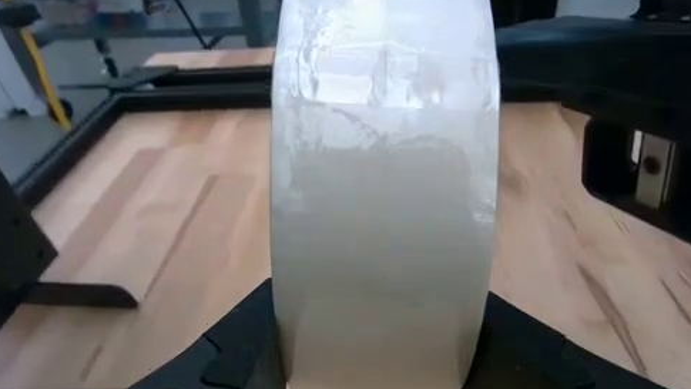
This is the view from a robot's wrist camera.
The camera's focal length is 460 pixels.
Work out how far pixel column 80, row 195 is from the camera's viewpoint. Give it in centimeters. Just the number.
39.1
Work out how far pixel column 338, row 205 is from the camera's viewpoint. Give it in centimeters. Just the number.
7.6
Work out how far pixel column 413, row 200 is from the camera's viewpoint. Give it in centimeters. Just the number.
7.6
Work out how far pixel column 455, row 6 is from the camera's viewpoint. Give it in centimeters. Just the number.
8.2
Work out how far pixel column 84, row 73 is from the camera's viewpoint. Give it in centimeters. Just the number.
265.1
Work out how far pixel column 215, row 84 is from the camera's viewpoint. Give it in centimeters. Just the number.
51.9
